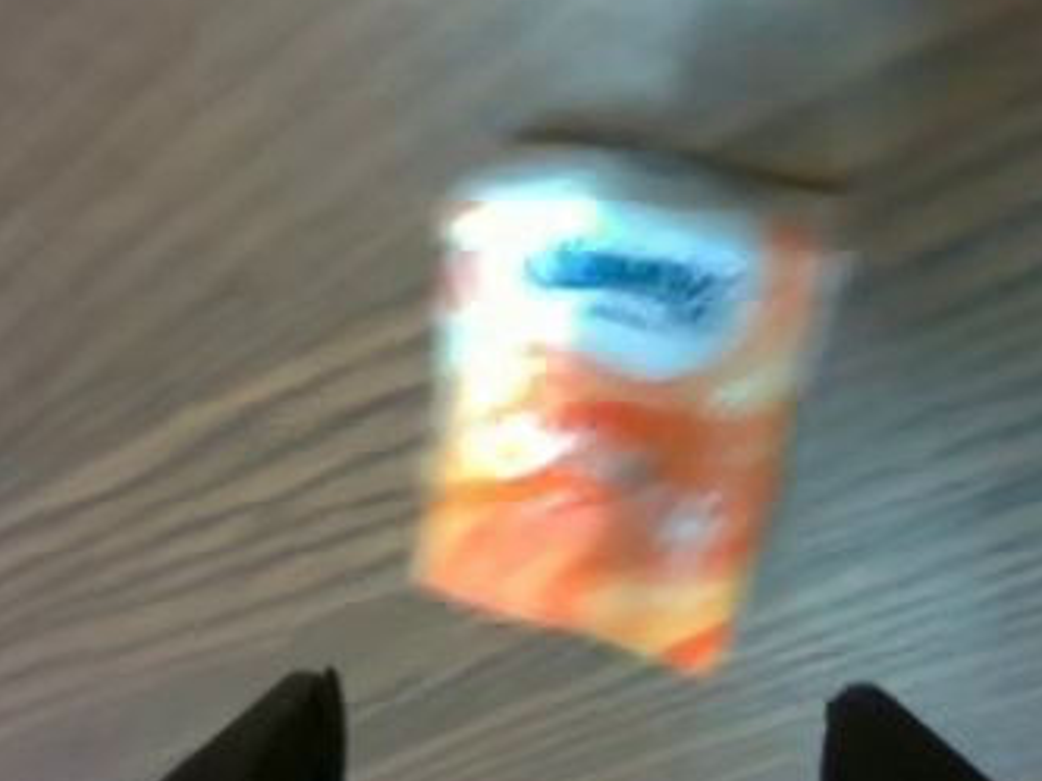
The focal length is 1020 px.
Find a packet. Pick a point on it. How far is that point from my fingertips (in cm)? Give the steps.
Where the fingertips would meet: at (585, 733), depth ≈ 9.5 cm
Packet: at (619, 403), depth ≈ 14.2 cm
Forward = object depth - fingertip depth = 14.2 - 9.5 = 4.7 cm
Right of the fingertips ≈ 0.5 cm
Down from the fingertips ≈ -2.9 cm
Total distance = √(forward² + right² + down²) = √(4.7² + 0.5² + (-2.9)²) = 5.5 cm
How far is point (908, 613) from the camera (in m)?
0.179
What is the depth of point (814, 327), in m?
0.161
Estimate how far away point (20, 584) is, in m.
0.236
